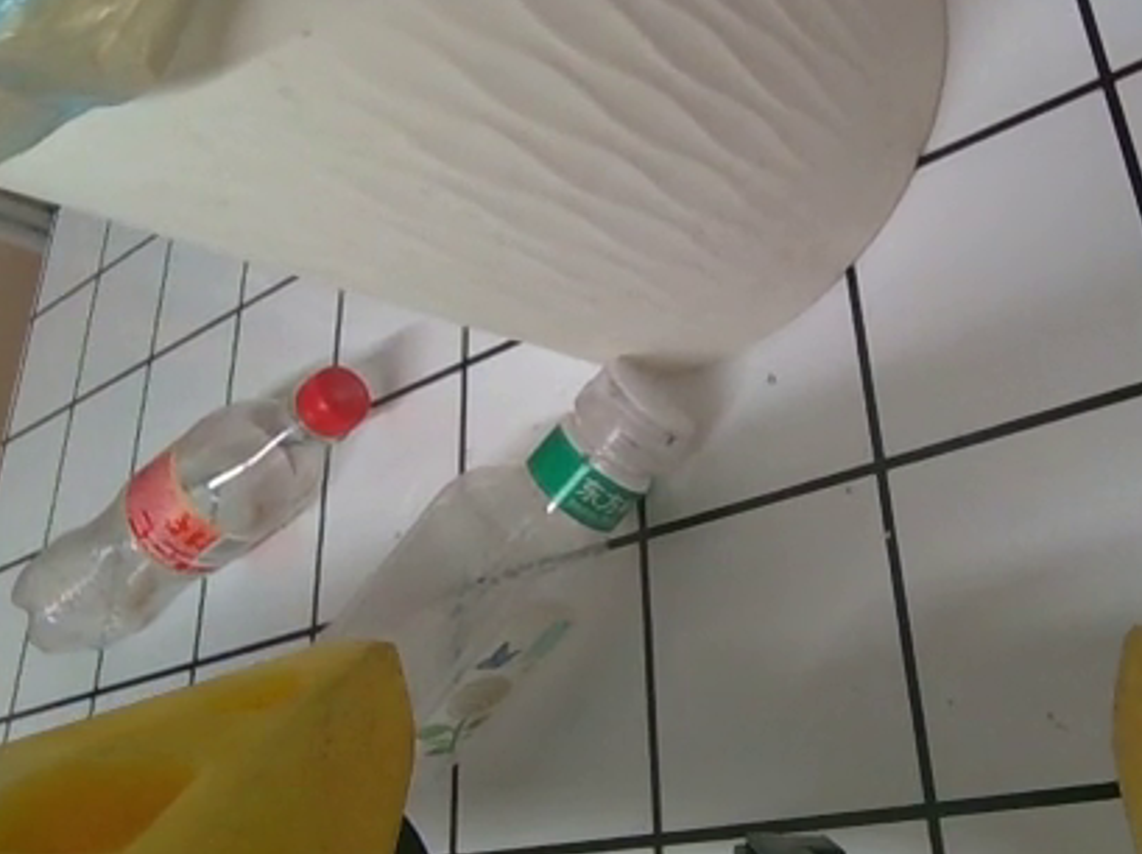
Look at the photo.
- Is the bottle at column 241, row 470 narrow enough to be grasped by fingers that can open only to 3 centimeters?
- no
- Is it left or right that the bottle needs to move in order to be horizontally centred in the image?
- right
